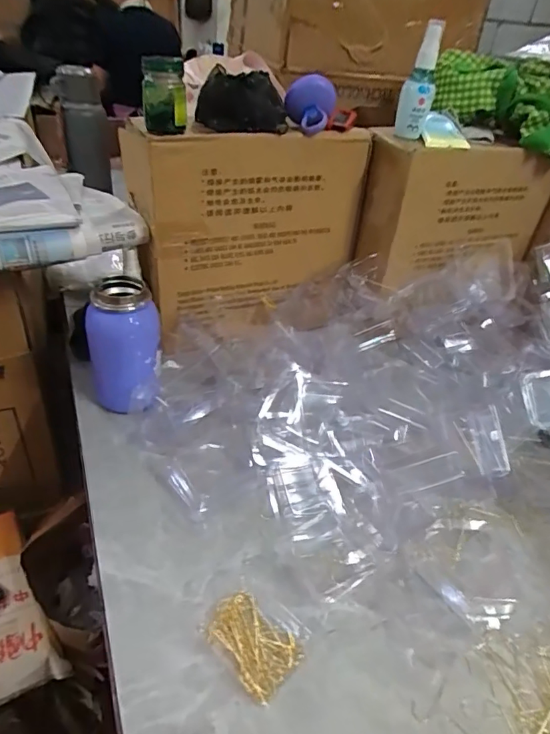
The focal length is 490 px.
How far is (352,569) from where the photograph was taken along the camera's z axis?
417 millimetres

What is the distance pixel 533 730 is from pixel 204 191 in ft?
1.84

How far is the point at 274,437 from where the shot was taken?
516mm

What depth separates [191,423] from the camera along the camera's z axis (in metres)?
0.53

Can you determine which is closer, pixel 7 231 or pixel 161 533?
pixel 161 533

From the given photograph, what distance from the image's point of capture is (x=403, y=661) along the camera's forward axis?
1.204 ft

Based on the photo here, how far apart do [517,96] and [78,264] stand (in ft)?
2.21

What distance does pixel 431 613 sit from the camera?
0.40 metres

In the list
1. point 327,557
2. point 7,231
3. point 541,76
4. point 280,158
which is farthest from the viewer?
point 541,76

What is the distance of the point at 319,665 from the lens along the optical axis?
359 millimetres

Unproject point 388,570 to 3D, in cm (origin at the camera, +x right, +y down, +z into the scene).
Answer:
(9.9, 17.7, 42.1)

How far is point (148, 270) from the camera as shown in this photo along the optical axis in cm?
61.8

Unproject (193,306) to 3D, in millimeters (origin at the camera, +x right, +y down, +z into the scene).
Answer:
(-106, -79, 633)

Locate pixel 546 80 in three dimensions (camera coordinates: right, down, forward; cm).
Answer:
(34.6, -36.6, 61.9)

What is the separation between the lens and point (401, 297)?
613 millimetres

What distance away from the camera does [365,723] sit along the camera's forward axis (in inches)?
13.01

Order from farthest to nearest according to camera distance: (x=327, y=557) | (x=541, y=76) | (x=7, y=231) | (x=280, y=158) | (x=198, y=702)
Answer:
(x=541, y=76)
(x=280, y=158)
(x=7, y=231)
(x=327, y=557)
(x=198, y=702)

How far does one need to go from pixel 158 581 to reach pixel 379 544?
0.20 meters

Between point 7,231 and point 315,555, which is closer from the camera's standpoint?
point 315,555

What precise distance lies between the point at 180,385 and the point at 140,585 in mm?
232

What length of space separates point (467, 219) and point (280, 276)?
0.883ft

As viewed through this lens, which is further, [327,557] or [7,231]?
[7,231]

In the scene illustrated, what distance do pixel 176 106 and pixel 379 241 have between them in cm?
29.4
